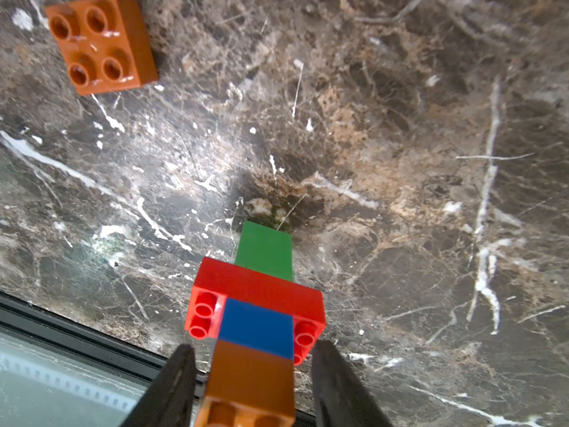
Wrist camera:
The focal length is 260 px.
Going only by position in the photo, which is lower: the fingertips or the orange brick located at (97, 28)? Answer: The fingertips
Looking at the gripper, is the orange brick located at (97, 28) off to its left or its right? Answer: Left
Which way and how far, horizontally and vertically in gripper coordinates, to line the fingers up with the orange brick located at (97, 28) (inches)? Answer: Left 2.6in / up 4.0in
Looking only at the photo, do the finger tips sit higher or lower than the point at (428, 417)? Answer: Higher
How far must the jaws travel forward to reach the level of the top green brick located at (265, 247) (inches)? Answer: 2.5in
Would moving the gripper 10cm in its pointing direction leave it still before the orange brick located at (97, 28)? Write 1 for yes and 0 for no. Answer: 0
